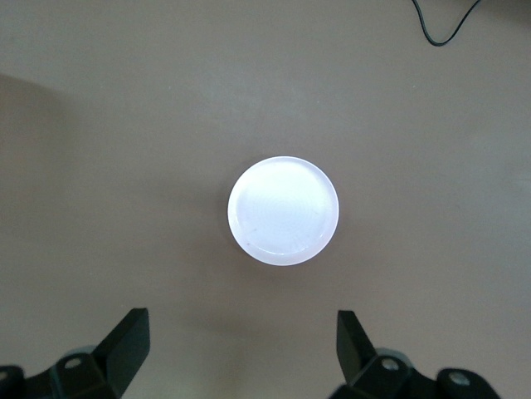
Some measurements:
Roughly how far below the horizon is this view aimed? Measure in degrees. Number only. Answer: 81
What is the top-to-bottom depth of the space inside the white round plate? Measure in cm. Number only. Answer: 1.2
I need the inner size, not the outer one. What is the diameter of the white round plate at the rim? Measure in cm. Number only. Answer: 17.2
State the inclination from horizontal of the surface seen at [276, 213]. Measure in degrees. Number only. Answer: 1
